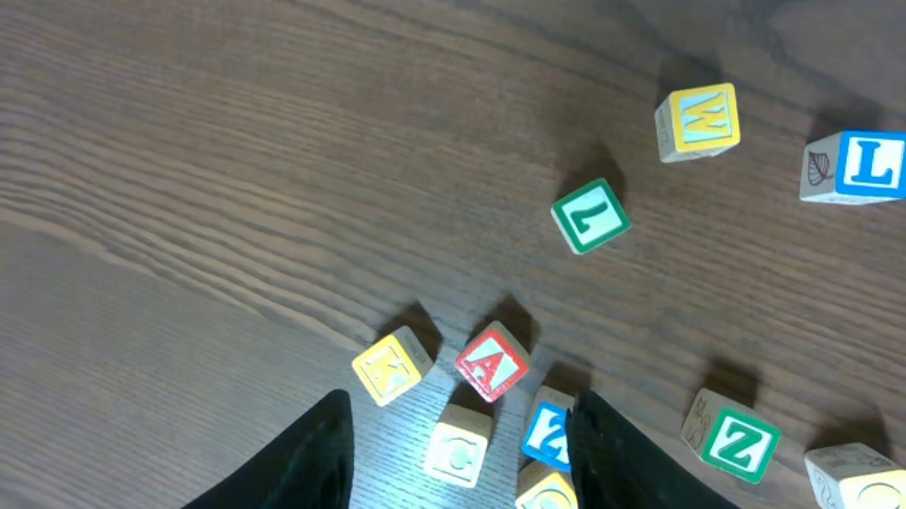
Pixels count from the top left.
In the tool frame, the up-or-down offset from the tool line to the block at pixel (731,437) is 11 cm down.
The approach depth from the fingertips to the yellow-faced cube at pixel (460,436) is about 11 cm.
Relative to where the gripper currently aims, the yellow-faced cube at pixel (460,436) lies 0 cm right and 12 cm down.
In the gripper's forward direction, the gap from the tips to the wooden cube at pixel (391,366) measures 13 cm.
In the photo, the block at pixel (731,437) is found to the right of the gripper.
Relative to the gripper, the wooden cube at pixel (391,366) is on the left.
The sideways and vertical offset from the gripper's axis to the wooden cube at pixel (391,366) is 3 cm left and 9 cm down.
